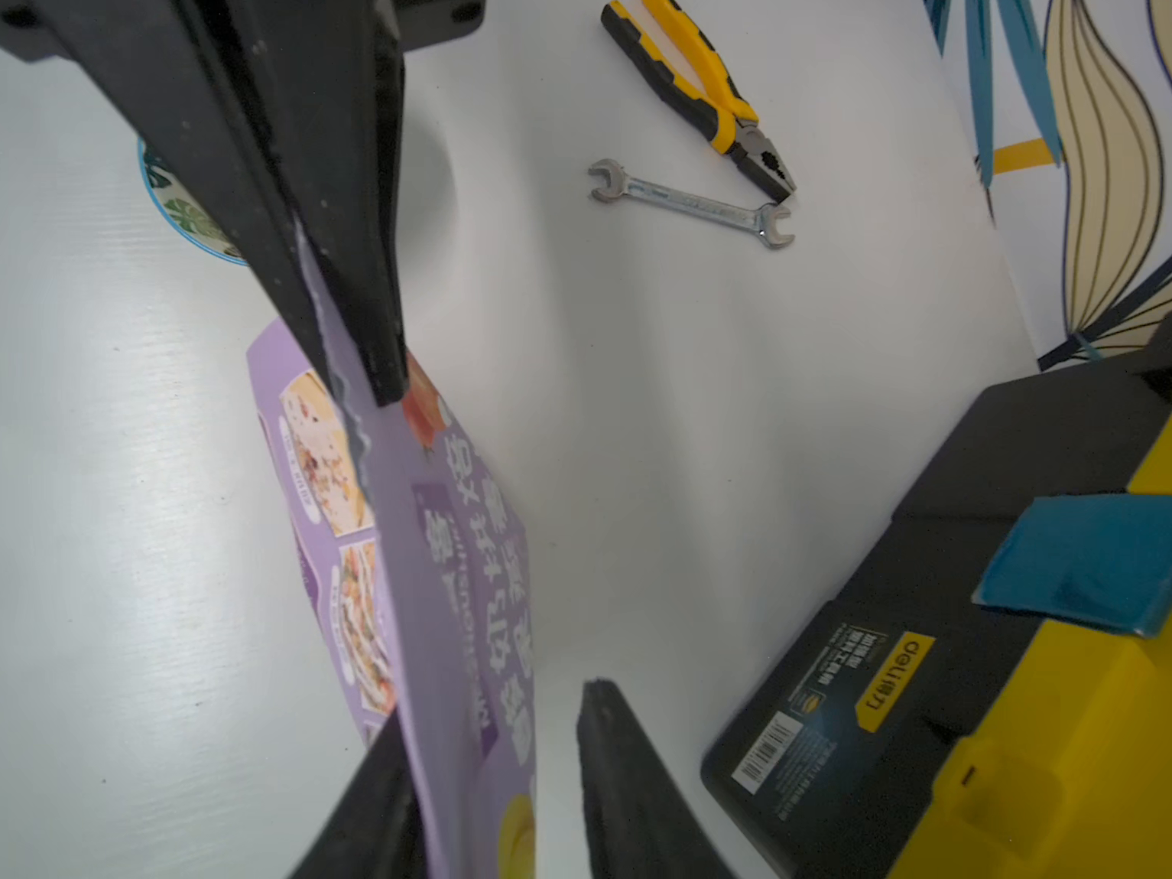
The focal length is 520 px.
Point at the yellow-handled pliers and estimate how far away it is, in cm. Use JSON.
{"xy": [718, 112], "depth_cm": 35.3}
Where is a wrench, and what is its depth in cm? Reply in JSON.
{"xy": [621, 185], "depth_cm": 34.4}
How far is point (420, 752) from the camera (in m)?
0.068
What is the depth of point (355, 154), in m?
0.082
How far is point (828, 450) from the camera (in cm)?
34.7
